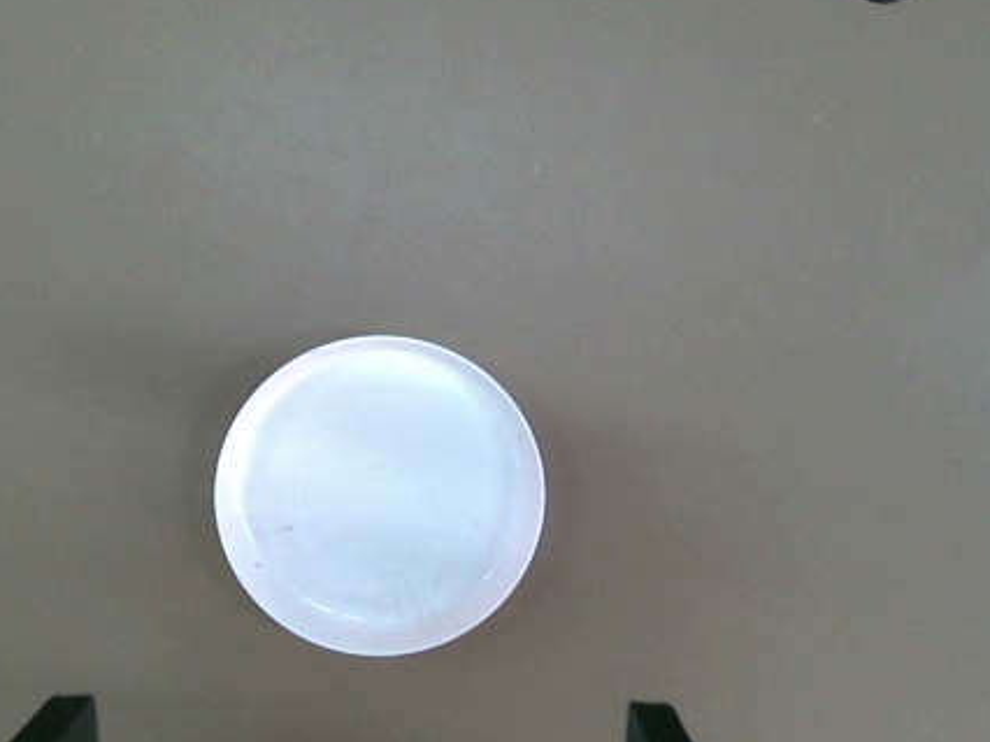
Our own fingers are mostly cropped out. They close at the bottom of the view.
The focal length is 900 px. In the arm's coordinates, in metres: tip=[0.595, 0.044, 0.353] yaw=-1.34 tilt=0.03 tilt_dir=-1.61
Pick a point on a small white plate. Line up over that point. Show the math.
Small white plate: pixel (379, 468)
Going straight down, the gripper lands at: (383, 425)
Gap right in the picture ~ -0.002 m
Gap up in the picture ~ -0.026 m
Picture right, in the arm's axes = (cos(yaw), sin(yaw)) = (cos(-1.34), sin(-1.34)) = (0.229, -0.973)
Picture up, in the arm's axes = (-sin(yaw), cos(yaw)) = (0.973, 0.229)
Move = gap right * picture right + gap up * picture up = -0.002 * (0.229, -0.973) + (-0.026) * (0.973, 0.229) = (-0.026, -0.004) m
New position = tip + move = (0.595, 0.044) + (-0.026, -0.004) = (0.569, 0.040) m
Distance to move = sqrt((-0.026)**2 + (-0.004)**2) = 0.026 m
Lined up already (within 0.02 m)? 0.026 >= 0.02, so no
